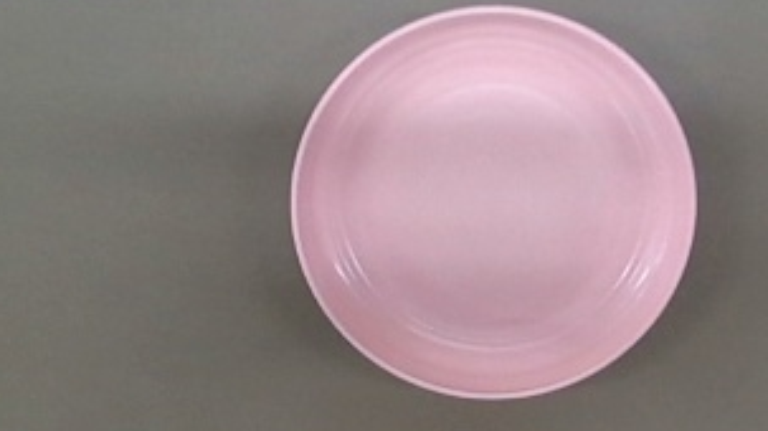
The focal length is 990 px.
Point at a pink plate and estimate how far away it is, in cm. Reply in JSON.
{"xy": [492, 171], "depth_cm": 50.4}
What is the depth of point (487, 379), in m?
0.506
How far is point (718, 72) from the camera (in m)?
0.497
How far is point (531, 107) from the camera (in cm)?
49.8
